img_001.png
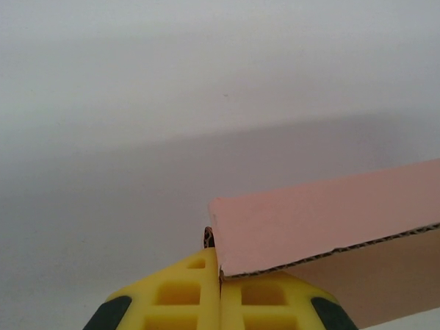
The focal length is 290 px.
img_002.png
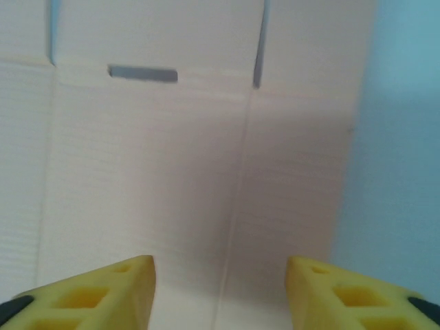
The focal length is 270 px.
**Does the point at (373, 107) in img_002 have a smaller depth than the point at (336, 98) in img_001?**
Yep

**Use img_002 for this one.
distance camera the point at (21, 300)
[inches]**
2.4

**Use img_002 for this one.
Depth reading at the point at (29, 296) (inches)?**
2.5

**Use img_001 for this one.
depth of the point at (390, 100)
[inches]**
8.5

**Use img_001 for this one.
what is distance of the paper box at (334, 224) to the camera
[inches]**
3.1

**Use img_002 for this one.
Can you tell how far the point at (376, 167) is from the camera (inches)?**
4.1

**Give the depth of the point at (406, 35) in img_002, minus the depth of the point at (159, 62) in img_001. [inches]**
-4.1

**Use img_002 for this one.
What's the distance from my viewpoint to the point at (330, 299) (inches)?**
2.5

